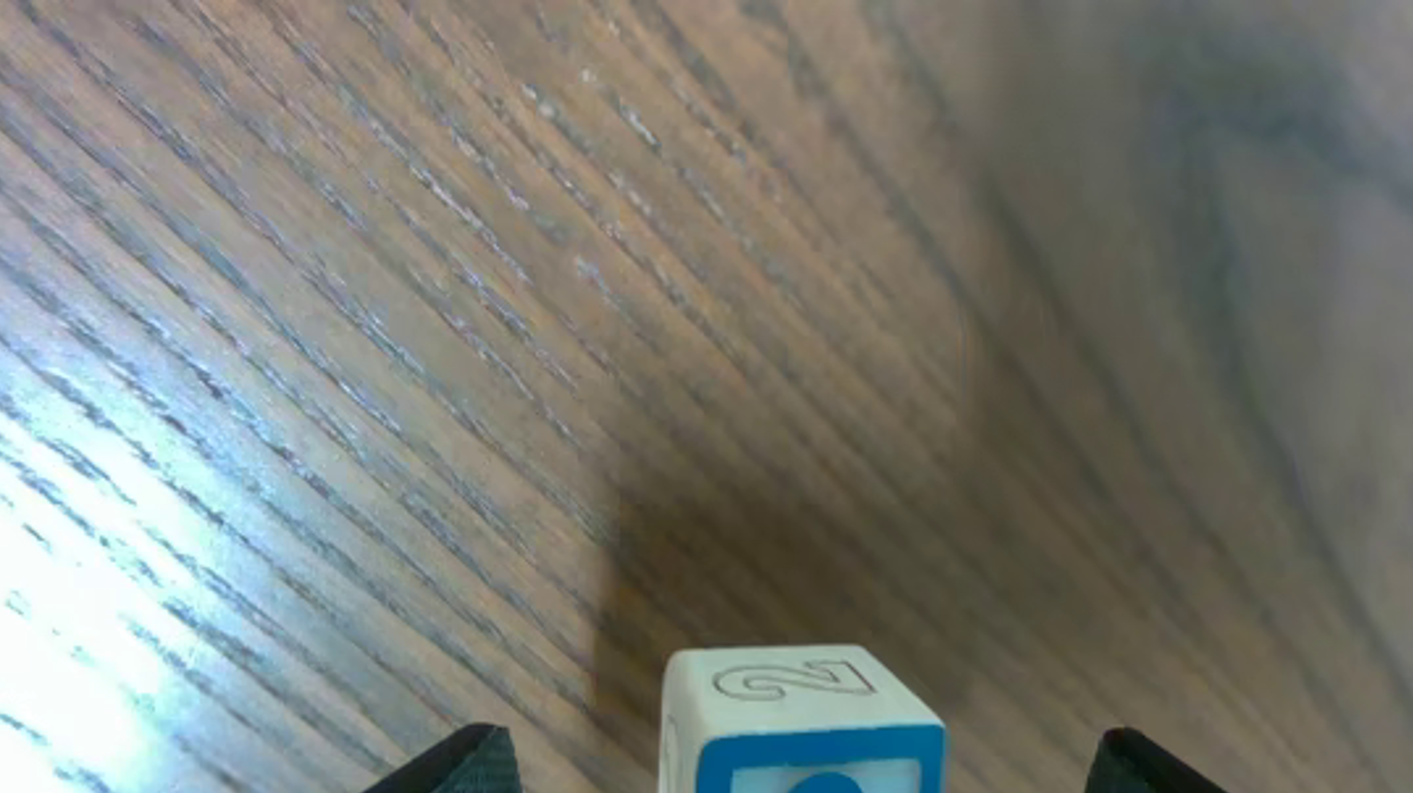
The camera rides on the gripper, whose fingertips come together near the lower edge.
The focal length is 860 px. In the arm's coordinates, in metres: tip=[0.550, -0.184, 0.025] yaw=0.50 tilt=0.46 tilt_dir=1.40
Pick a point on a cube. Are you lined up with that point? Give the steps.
Cube: pixel (802, 744)
Going straight down, the gripper lands at: (785, 775)
Offset right in the image ≈ 0.002 m
Offset up in the image ≈ 0.004 m
Image right, in the arm's axes = (cos(yaw), sin(yaw)) = (cos(0.50), sin(0.50)) = (0.878, 0.479)
Image up, in the arm's axes = (-sin(yaw), cos(yaw)) = (-0.479, 0.878)
Move = offset right × image right + offset up × image up = 0.002 × (0.878, 0.479) + 0.004 × (-0.479, 0.878) = (0.000, 0.004) m
Target = tip + move = (0.550, -0.184) + (0.000, 0.004) = (0.550, -0.180) m
Distance to move = √(0.000² + 0.004²) = 0.004 m
Lined up (within 0.02 m)? 0.004 < 0.02, so yes
